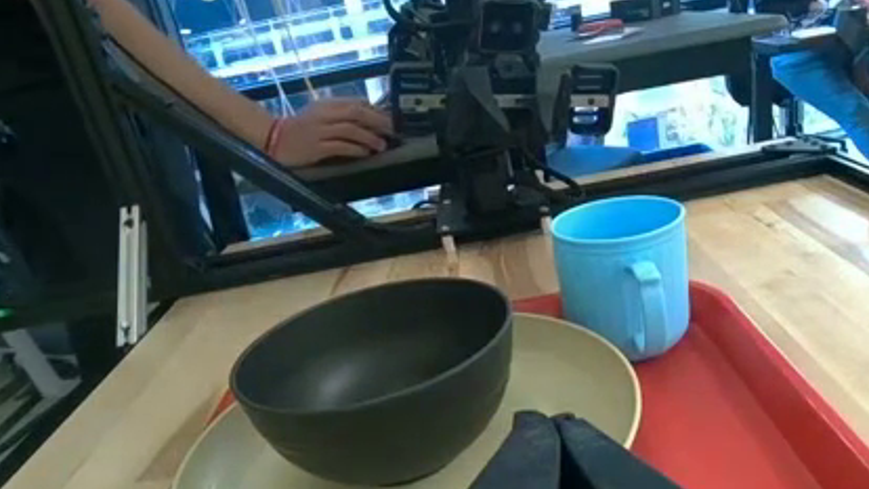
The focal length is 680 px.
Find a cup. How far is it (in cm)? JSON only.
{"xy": [609, 296], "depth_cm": 41.7}
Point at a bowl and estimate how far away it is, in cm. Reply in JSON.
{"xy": [425, 334], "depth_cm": 40.5}
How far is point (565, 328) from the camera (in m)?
0.427
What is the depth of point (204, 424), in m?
0.480
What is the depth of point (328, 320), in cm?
40.7
